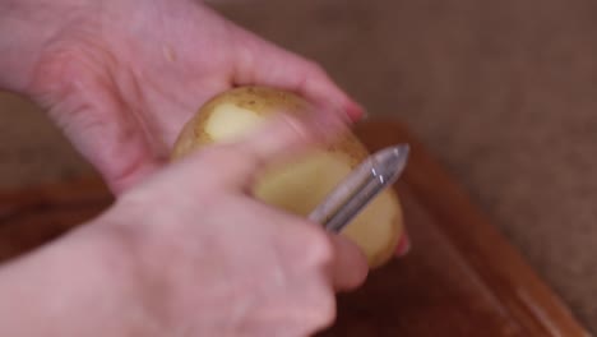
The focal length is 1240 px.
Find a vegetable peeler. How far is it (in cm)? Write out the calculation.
Position in the image: (361, 188)
Endpoints: (318, 222), (408, 146)
Apparent size = sqrt((408 - 318)**2 + (222 - 146)**2) = 118 px
Real size ~ 4.3 cm
Depth = focal length * real size / apparent size = 1240 * 4.3 / 118 = 45.2 cm
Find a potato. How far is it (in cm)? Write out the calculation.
Position in the image: (297, 171)
Endpoints: (208, 102), (399, 238)
Apparent size = sqrt((399 - 208)**2 + (238 - 102)**2) = 234 px
Real size ~ 9.9 cm
Depth = focal length * real size / apparent size = 1240 * 9.9 / 234 = 52.5 cm
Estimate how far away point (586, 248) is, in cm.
65.0
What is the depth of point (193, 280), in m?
0.398
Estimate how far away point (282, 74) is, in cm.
58.2
